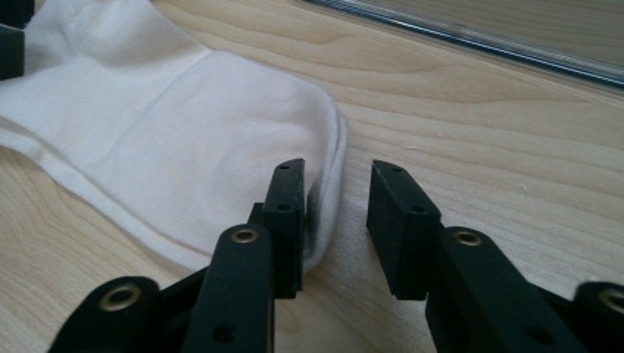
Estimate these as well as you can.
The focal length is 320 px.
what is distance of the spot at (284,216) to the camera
It's 2.7 in away.
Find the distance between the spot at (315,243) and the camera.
I'd say 4.0 in.
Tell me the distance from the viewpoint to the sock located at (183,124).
I'd estimate 5.0 in.
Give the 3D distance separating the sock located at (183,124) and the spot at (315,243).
Roughly 2.8 in.
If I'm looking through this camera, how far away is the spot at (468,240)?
That's 2.7 in.
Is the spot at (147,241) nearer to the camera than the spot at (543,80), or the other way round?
Closer: the spot at (147,241)
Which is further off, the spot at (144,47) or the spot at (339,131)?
The spot at (144,47).
